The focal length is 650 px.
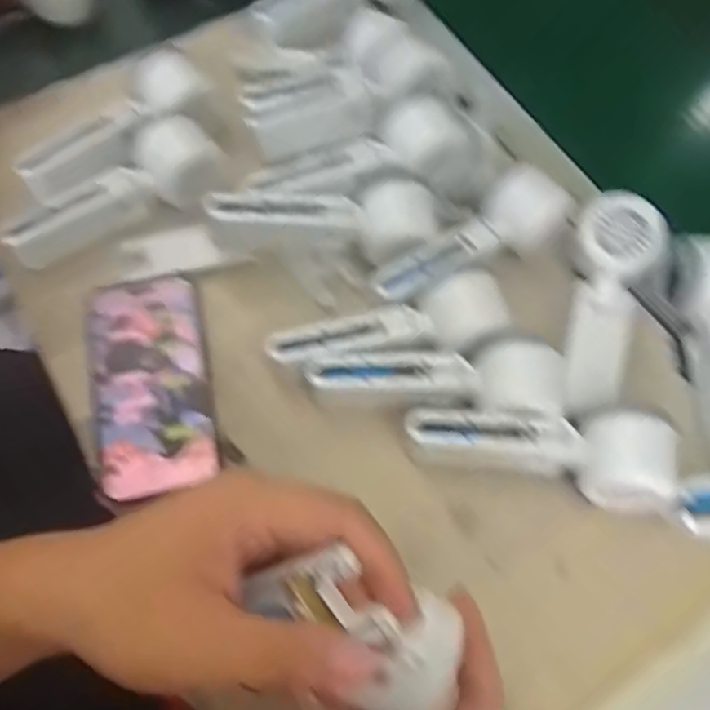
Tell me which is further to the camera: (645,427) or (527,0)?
(527,0)

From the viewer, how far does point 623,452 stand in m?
0.401

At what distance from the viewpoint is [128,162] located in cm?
49.8

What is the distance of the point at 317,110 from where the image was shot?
0.525 metres

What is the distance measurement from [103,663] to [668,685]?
32.9cm

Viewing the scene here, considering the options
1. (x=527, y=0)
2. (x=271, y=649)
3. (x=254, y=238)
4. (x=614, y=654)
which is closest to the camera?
(x=271, y=649)

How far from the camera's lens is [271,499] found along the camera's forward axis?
248 mm

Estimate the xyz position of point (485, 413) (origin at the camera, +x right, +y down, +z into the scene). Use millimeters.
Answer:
(84, 38, 421)

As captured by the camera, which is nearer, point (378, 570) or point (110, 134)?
point (378, 570)

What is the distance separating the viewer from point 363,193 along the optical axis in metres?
0.484

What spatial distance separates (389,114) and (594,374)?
24.6 cm

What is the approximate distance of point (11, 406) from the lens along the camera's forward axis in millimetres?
560

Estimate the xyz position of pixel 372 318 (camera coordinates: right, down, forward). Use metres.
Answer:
(0.012, -0.024, 0.441)

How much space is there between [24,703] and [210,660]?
0.757ft

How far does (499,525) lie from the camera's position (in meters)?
0.424

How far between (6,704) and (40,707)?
0.019m

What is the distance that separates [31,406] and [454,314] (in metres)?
0.377

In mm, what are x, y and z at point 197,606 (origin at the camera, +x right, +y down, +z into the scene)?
(-56, 90, 234)

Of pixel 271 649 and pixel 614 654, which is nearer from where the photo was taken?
pixel 271 649

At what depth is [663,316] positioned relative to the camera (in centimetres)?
48.1

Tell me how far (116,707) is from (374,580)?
24.6cm

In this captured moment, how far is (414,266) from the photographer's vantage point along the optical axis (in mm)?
464

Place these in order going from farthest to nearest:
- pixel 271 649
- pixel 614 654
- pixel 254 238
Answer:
pixel 254 238
pixel 614 654
pixel 271 649
